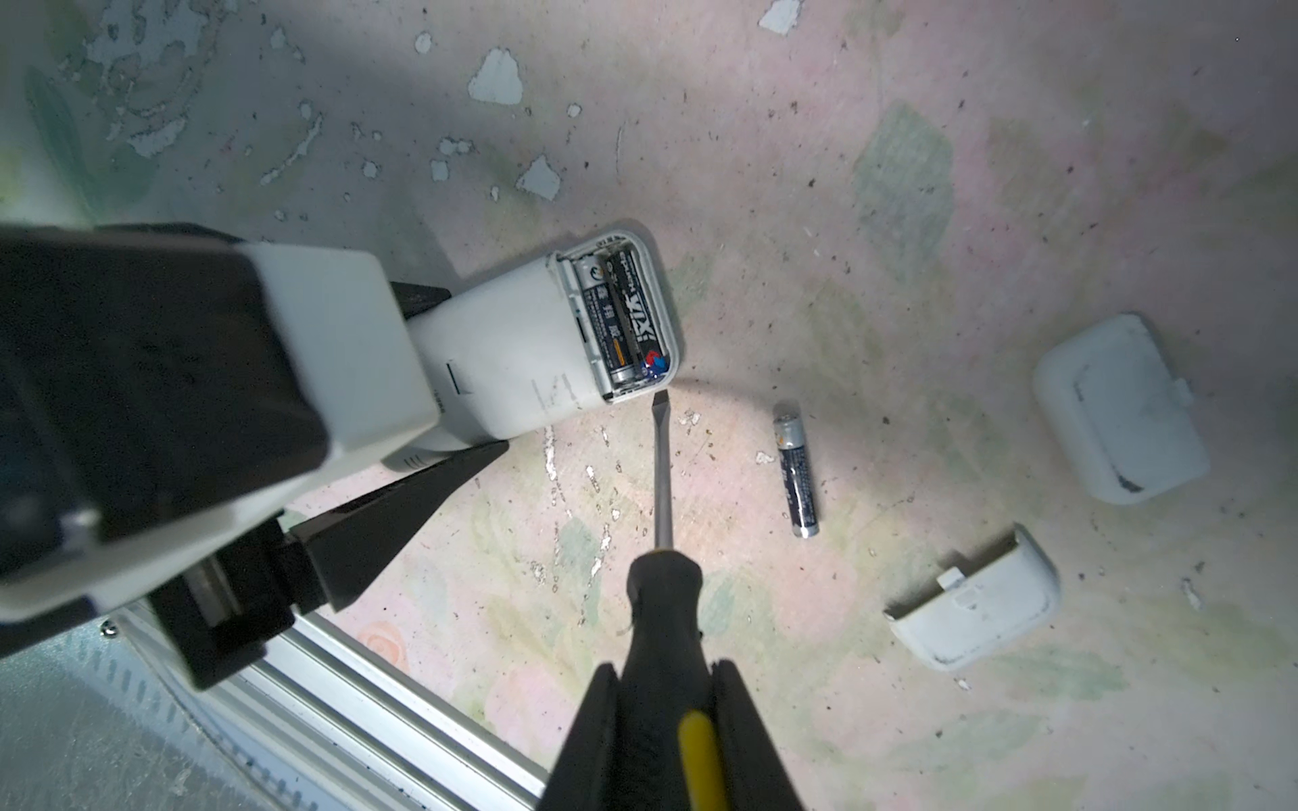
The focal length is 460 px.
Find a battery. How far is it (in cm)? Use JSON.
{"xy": [791, 437], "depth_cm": 16.4}
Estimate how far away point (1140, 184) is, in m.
0.139
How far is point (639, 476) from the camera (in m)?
0.187
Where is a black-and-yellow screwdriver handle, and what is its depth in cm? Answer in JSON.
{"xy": [664, 691], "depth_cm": 7.8}
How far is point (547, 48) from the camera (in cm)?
16.2
